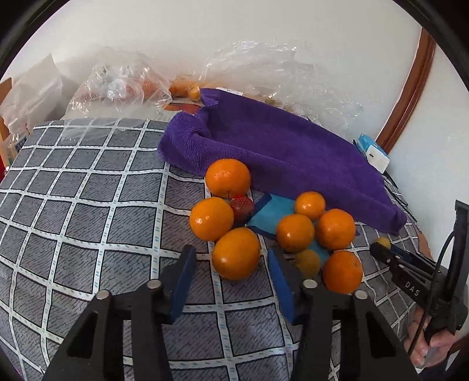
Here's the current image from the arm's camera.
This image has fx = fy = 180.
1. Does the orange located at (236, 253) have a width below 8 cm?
yes
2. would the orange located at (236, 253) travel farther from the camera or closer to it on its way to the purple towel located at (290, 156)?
farther
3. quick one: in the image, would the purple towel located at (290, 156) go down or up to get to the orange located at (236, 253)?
down
